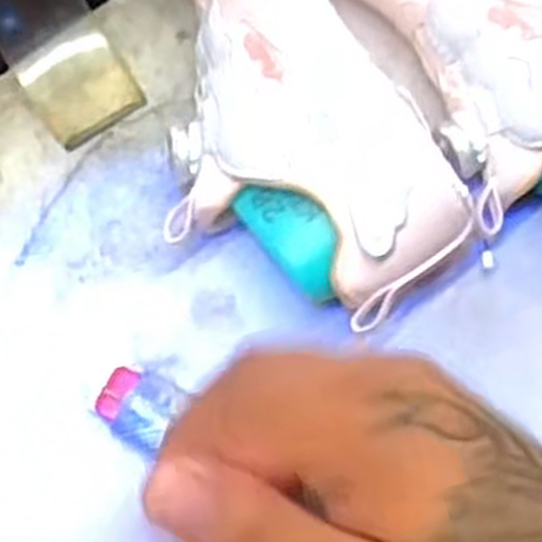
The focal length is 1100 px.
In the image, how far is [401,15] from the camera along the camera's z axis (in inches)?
17.92

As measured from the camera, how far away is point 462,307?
444 millimetres

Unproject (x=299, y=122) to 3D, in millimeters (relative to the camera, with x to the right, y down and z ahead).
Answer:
(11, -56, 408)

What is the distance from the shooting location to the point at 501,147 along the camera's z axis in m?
0.428

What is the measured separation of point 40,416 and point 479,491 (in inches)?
7.86

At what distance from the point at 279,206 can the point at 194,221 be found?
0.038 m

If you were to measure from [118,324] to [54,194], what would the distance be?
64 millimetres

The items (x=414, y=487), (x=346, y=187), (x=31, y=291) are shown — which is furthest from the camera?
(x=31, y=291)

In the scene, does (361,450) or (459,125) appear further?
(459,125)

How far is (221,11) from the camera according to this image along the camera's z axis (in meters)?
0.426

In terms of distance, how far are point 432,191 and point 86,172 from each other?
0.152m

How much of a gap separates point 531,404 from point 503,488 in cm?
14.3

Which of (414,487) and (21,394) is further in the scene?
(21,394)

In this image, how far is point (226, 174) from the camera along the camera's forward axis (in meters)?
0.423

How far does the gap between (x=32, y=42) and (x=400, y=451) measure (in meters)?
0.270

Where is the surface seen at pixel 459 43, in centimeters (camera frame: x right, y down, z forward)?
(7.4, -9.0, 42.9)

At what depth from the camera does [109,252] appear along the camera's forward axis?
45.1 centimetres

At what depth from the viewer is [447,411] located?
30.5cm

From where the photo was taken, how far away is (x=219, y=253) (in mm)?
452

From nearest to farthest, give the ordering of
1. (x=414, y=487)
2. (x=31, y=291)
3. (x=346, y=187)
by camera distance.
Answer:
1. (x=414, y=487)
2. (x=346, y=187)
3. (x=31, y=291)

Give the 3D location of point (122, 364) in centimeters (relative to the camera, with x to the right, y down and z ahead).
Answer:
(-5.9, 3.7, 43.6)

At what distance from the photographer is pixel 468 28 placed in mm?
426
